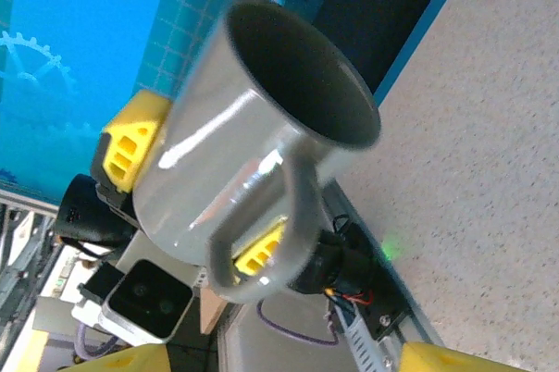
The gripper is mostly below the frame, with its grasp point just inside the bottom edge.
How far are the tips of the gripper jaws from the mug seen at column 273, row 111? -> 0.078 m
